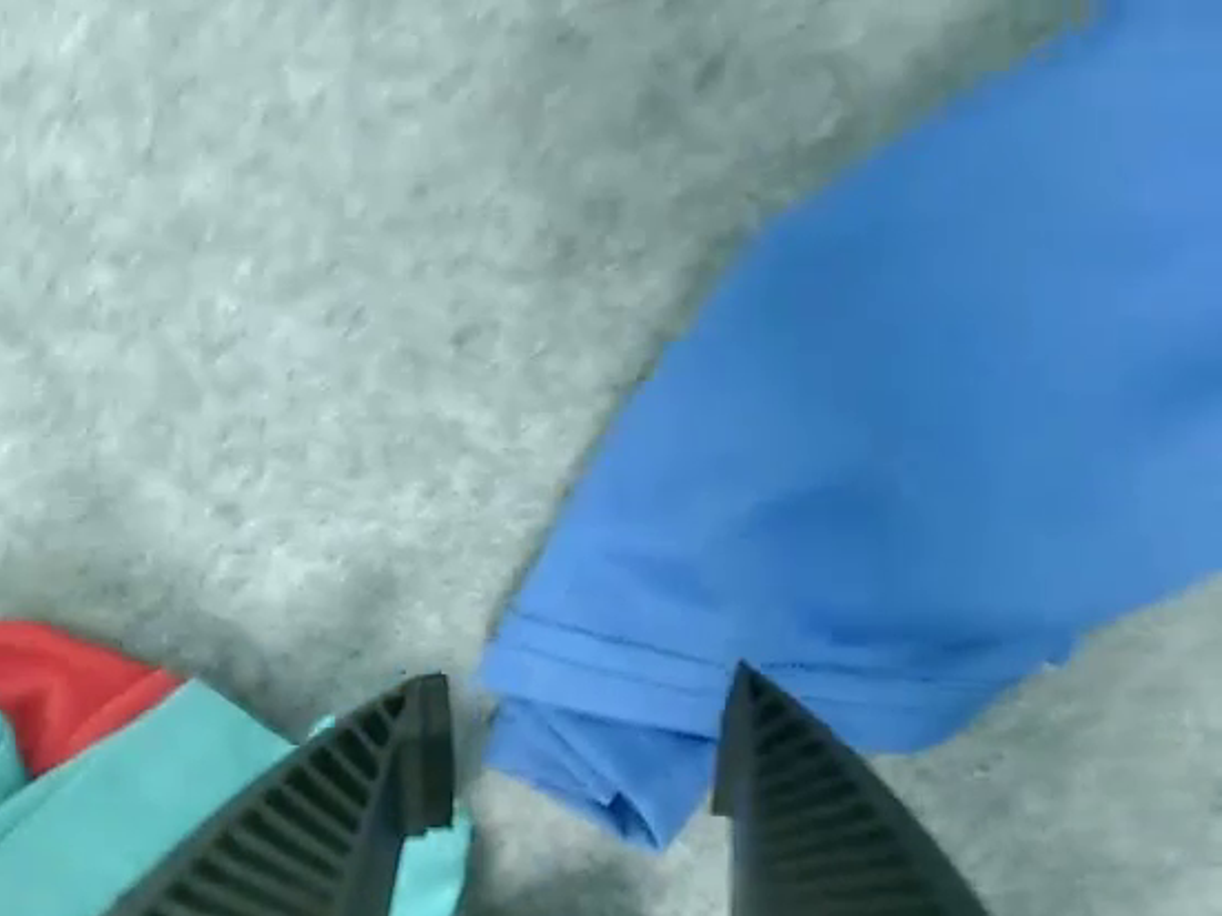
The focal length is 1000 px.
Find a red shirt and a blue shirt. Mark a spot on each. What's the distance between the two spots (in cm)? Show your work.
Red shirt: at (38, 675), depth ≈ 23.2 cm
Blue shirt: at (912, 464), depth ≈ 21.9 cm
Difference in the image plane ≈ 20.2 cm
Depth difference = 23.2 - 21.9 = 1.3 cm
Distance = √(difference in the image plane² + depth difference²) = √(20.2² + 1.3²) = 20.2 cm
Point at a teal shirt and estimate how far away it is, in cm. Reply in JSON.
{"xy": [47, 819], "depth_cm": 19.7}
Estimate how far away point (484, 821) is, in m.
0.251
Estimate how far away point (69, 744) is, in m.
0.218
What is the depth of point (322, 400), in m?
0.242
